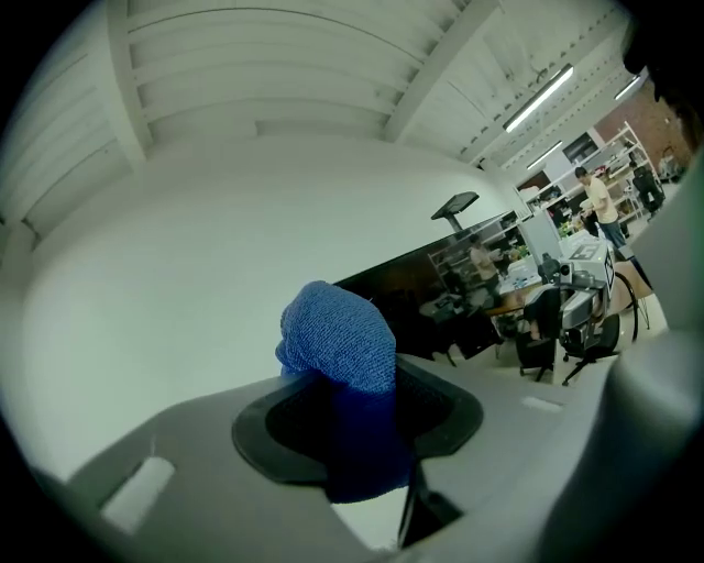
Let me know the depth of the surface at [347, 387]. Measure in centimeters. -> 8.1 centimeters
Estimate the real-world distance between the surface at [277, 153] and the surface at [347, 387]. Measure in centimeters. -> 107.3 centimeters
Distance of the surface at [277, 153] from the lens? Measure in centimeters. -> 72.9 centimeters
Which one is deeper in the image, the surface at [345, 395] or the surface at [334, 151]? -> the surface at [334, 151]
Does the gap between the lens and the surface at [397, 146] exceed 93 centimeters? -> yep
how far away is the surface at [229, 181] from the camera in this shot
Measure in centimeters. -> 57.6 centimeters
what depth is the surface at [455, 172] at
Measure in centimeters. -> 156.7 centimeters
